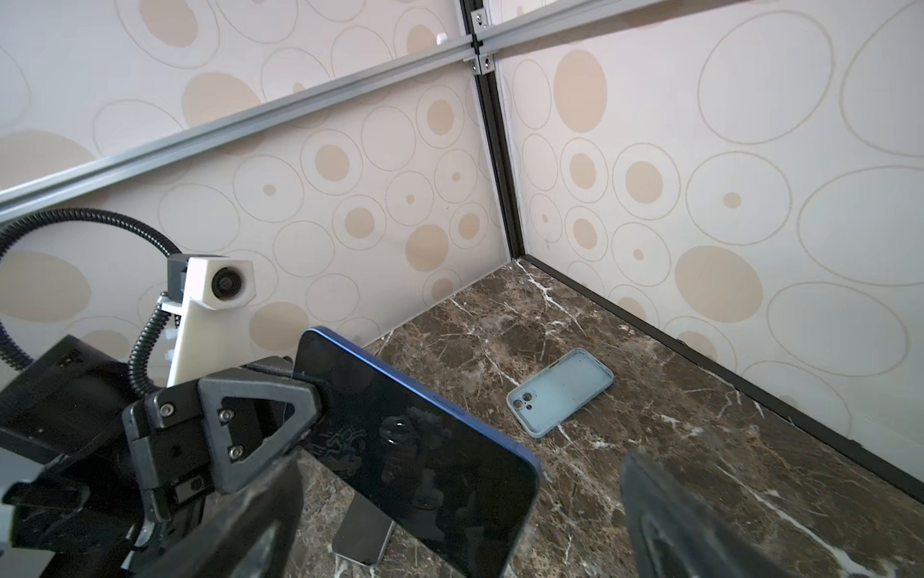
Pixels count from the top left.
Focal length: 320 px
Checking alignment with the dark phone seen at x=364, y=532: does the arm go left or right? left
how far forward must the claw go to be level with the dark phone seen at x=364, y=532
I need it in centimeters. 16.6 cm
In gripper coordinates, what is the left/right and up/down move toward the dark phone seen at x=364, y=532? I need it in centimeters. 11.8 cm to the left; 34.4 cm down
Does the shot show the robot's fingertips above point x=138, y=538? yes
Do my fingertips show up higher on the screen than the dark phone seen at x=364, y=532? yes
